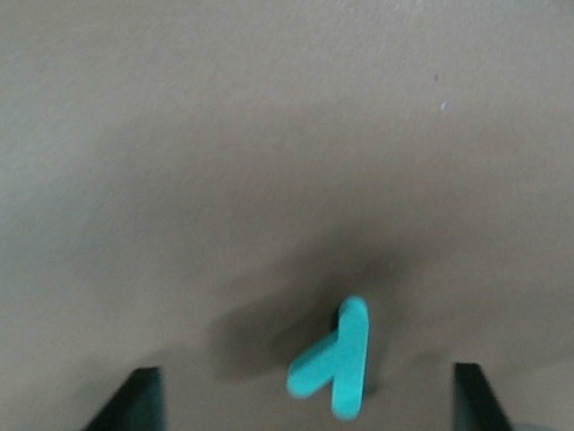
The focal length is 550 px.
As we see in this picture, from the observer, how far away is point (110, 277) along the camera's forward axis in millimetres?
169

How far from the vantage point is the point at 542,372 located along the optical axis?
0.532ft

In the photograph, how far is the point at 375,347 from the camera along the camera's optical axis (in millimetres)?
166

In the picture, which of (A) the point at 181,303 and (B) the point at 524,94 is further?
(A) the point at 181,303

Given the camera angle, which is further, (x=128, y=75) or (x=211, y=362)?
(x=211, y=362)

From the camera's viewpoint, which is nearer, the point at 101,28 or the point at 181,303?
the point at 101,28

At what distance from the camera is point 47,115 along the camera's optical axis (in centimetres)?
15.7

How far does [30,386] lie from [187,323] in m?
0.055

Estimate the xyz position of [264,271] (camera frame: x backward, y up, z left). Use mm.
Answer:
(-163, -16, 6)

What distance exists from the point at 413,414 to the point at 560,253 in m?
0.067

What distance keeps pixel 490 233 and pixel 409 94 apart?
4.6cm

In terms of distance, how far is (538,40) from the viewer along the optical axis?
0.136 metres

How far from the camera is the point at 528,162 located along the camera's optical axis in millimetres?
145

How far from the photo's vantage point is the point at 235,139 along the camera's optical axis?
0.501 feet

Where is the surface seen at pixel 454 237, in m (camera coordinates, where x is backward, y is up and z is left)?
(-0.153, -0.006, -0.048)

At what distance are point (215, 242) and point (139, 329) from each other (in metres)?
0.037

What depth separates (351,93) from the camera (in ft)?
0.477

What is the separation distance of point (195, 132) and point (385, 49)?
0.057 meters

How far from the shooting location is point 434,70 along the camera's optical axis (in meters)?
0.141

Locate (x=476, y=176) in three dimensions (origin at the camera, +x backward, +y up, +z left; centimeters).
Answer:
(-14.8, 1.1, -5.3)

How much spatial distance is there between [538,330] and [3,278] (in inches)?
6.32
